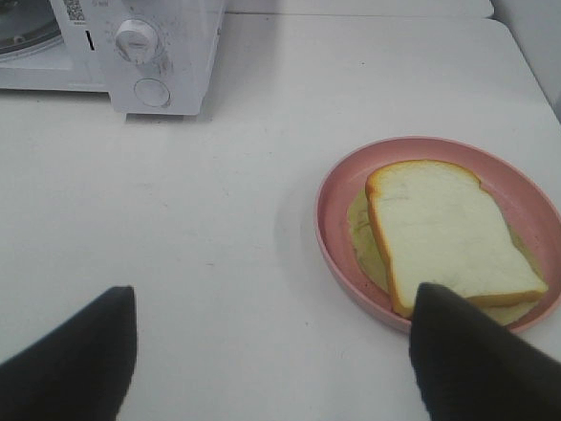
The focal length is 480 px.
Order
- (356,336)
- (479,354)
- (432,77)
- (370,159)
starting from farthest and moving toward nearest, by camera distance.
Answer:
1. (432,77)
2. (370,159)
3. (356,336)
4. (479,354)

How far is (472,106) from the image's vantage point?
0.555m

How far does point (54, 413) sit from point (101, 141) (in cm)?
47.5

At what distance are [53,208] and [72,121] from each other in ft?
0.410

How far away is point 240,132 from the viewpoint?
1.716 feet

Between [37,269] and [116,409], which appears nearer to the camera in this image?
[116,409]

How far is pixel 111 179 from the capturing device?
477 mm

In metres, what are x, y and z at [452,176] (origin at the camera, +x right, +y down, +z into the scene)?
(0.148, -0.029, 0.414)

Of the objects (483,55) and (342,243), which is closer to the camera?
(342,243)

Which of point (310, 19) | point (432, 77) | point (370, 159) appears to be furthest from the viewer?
point (310, 19)

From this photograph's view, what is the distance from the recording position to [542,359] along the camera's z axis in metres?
0.085

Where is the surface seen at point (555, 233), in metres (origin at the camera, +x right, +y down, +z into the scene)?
(0.232, 0.019, 0.410)

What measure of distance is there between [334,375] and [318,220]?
0.125 metres

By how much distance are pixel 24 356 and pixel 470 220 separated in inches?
14.14

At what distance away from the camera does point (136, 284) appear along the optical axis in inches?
15.82

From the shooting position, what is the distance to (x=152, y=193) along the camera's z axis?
1.529 feet

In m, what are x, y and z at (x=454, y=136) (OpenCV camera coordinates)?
(0.189, -0.081, 0.523)

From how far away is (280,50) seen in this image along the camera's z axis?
0.626 metres

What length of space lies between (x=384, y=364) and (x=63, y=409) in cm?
31.3

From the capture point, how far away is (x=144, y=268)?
1.352ft

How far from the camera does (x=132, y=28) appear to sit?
0.421 metres

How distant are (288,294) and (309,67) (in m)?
0.325
